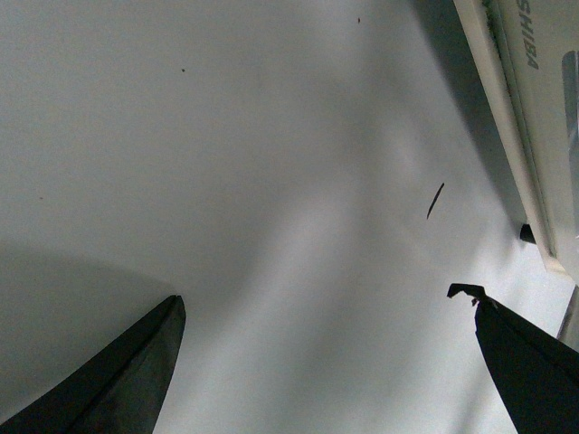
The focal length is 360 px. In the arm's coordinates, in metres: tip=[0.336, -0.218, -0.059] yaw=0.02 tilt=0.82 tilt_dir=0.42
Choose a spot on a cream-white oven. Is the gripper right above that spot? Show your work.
Cream-white oven: at (534, 118)
Spot straight below the gripper: (258, 271)
Offset right in the image ≈ 0.110 m
Offset up in the image ≈ 0.054 m
Image right, in the arm's axes = (cos(yaw), sin(yaw)) = (cos(0.02), sin(0.02)) = (1.000, 0.020)
Image up, in the arm's axes = (-sin(yaw), cos(yaw)) = (-0.020, 1.000)
Move = offset right × image right + offset up × image up = 0.110 × (1.000, 0.020) + 0.054 × (-0.020, 1.000) = (0.109, 0.056) m
Target = tip + move = (0.336, -0.218) + (0.109, 0.056) = (0.445, -0.162) m
Length of the move = √(0.109² + 0.056²) = 0.123 m
Lined up (within 0.02 m)? 0.123 ≥ 0.02, so no
